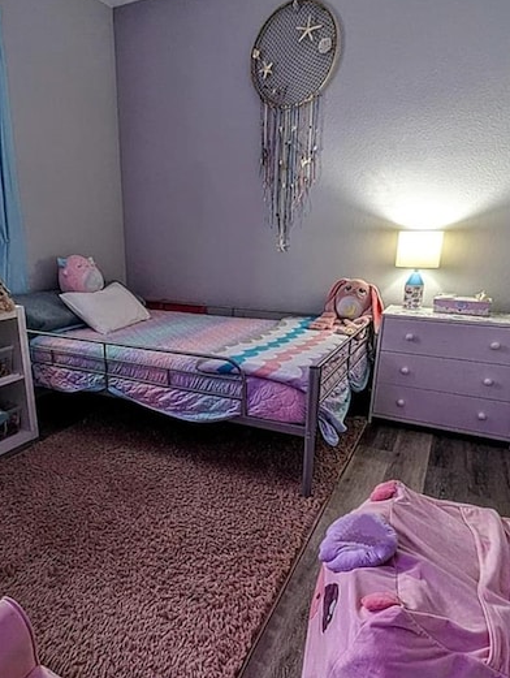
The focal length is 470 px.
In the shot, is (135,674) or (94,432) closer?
(135,674)

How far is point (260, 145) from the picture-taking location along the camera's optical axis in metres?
3.42

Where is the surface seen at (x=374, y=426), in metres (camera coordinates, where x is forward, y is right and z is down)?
(3.03, 0.73, 0.57)

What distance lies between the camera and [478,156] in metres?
2.98

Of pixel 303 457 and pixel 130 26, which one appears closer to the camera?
pixel 303 457

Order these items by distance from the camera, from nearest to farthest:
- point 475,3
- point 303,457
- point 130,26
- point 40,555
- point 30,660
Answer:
point 30,660
point 40,555
point 303,457
point 475,3
point 130,26

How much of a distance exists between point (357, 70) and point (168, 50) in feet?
4.64

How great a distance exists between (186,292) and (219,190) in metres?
0.83

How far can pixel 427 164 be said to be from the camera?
121 inches

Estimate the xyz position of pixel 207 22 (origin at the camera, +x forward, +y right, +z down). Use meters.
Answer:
(3.39, -0.36, -2.19)

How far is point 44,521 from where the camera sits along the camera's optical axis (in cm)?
186

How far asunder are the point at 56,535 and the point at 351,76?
3125mm

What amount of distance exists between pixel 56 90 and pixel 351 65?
197 cm

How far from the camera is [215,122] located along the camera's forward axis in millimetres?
3519

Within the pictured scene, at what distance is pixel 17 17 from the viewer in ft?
9.44

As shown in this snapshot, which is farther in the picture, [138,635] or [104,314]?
[104,314]

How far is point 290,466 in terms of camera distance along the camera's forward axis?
243cm

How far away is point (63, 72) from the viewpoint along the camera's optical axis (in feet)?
10.7

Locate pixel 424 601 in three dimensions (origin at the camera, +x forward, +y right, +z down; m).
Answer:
(1.04, 0.37, 0.58)

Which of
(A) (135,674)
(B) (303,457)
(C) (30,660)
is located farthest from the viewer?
(B) (303,457)

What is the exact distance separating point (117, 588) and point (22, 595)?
0.33m

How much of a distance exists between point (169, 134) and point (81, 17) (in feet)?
3.17

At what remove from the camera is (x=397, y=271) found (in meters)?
3.26
